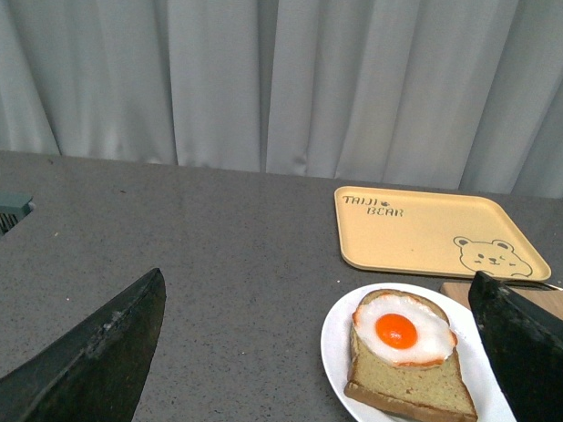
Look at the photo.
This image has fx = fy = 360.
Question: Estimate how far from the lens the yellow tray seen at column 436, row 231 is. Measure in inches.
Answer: 24.0 in.

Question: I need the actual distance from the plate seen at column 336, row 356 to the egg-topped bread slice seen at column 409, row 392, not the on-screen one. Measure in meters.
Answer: 0.075 m.

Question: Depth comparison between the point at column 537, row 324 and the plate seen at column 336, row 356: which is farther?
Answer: The plate seen at column 336, row 356.

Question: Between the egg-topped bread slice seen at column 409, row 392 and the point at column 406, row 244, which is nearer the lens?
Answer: The egg-topped bread slice seen at column 409, row 392.

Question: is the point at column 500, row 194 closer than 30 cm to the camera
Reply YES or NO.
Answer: NO.

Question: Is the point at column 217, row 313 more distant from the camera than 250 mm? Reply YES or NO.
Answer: YES.

